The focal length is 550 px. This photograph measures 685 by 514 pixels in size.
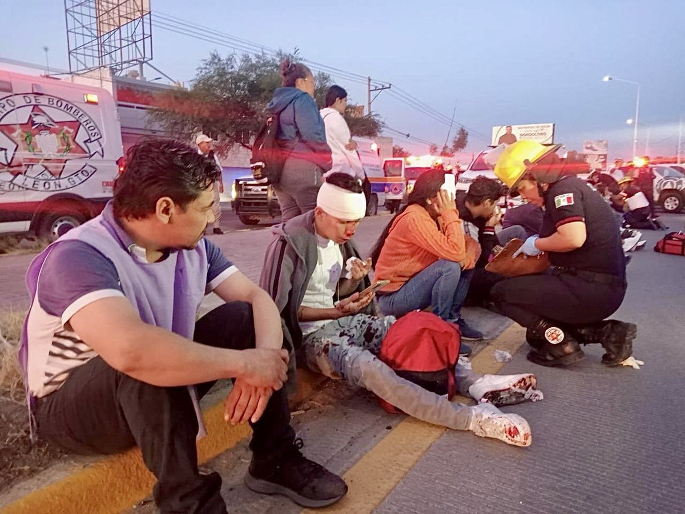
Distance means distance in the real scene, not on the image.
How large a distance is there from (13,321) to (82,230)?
7.68 feet

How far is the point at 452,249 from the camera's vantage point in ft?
12.6

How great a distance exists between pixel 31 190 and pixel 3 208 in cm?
43

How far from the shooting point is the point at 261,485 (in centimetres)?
223

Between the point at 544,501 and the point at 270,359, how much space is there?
1.25 metres

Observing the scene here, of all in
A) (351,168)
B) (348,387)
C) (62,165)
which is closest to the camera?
(348,387)

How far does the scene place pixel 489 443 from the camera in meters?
2.62

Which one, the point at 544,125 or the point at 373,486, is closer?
the point at 373,486

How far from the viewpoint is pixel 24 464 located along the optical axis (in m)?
2.05

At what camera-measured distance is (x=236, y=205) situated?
13.2 metres

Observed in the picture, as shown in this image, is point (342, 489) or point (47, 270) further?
point (342, 489)

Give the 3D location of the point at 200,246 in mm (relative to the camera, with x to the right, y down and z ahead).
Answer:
(-586, -43, 2252)

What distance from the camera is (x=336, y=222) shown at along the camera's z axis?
3.00m

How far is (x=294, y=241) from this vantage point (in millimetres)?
2900

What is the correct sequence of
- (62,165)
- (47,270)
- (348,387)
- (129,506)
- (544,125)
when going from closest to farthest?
(47,270), (129,506), (348,387), (62,165), (544,125)

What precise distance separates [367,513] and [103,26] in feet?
109

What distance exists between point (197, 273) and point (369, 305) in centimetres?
152

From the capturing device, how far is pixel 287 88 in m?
4.46

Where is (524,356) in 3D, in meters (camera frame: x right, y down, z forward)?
(1.30, 0.71, 3.92)

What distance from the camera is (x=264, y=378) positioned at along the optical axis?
1885mm

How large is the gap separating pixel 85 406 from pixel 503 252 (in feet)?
9.93

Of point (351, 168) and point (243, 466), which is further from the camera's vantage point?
point (351, 168)

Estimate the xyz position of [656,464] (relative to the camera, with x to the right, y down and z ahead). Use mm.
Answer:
(1397, 921, 2436)
